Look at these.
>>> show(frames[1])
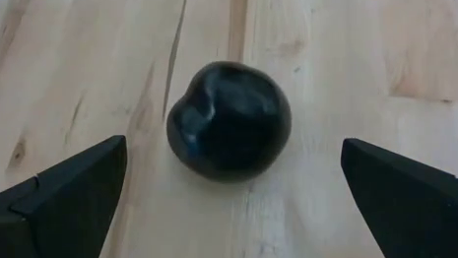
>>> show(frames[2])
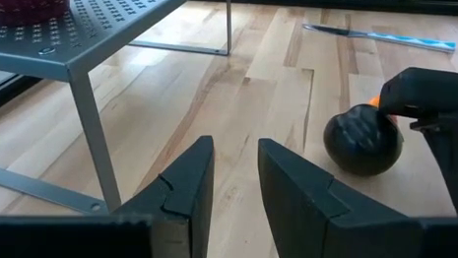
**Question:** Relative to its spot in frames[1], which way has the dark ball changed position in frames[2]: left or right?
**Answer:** right

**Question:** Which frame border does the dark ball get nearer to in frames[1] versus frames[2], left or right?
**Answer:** left

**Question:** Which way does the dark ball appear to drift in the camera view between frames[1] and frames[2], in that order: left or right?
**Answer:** right

